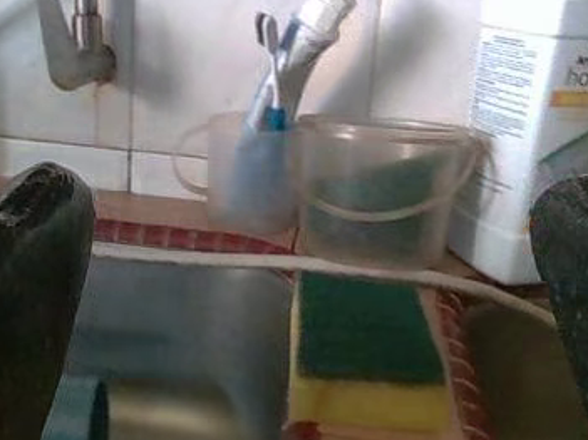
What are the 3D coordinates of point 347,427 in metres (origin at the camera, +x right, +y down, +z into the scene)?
(0.023, 0.089, 0.302)

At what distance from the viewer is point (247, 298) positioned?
0.468 m

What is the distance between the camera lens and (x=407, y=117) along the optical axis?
519mm

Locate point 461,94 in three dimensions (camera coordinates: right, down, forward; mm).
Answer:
(125, -95, 508)

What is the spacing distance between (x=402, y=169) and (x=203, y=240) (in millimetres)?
156

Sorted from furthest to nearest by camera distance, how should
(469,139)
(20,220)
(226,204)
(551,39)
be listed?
(226,204) → (469,139) → (551,39) → (20,220)

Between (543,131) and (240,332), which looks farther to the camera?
(240,332)

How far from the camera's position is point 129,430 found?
51.3 centimetres

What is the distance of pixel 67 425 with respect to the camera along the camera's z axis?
1.378 feet

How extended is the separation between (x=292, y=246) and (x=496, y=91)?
17.1 centimetres

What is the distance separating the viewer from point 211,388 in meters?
0.508

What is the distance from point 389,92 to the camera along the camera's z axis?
514 millimetres

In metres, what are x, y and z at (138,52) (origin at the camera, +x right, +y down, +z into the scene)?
(-0.123, -0.133, 0.522)

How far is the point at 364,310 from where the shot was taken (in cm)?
35.2

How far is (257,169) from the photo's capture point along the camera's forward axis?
479 mm

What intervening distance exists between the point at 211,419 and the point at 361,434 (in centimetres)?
23.3

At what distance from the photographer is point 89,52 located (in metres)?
0.480

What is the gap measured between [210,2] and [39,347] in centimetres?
46.2

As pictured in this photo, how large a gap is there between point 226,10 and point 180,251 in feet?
0.610

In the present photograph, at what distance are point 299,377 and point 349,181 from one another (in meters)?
0.150

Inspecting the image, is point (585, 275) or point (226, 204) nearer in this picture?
point (585, 275)

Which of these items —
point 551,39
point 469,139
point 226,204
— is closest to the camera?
point 551,39
